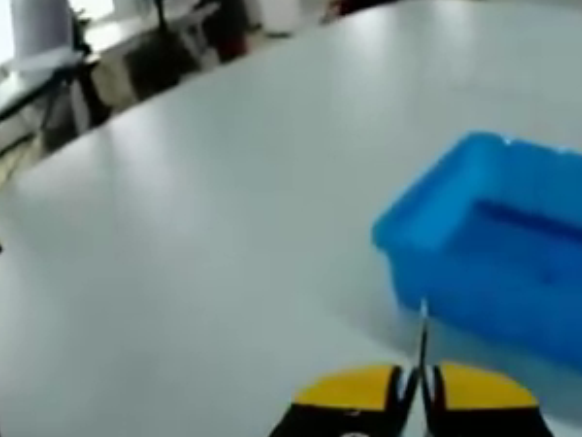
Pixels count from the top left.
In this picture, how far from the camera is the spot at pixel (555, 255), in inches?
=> 8.4 in
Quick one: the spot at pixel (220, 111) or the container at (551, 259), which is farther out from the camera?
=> the spot at pixel (220, 111)
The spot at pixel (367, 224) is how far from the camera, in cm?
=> 29.0 cm
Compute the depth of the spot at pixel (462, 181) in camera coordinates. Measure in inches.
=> 9.9 in
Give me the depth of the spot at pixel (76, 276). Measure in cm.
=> 32.5 cm
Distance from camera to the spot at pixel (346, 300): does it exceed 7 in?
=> yep
